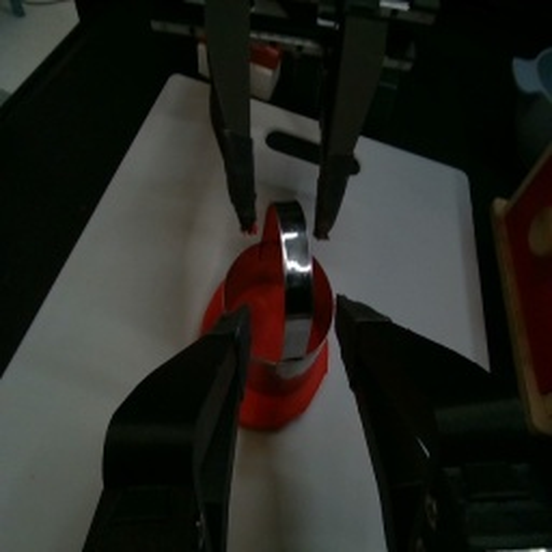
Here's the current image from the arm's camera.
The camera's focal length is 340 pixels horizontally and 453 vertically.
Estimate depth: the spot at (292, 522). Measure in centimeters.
17.3 cm.

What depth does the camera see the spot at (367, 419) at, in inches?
4.5 in.

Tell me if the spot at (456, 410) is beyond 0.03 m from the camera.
Yes.

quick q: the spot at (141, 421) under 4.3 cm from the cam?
No.

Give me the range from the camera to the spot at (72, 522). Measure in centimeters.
16.1 cm.

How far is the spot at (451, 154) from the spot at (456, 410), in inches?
11.8 in.

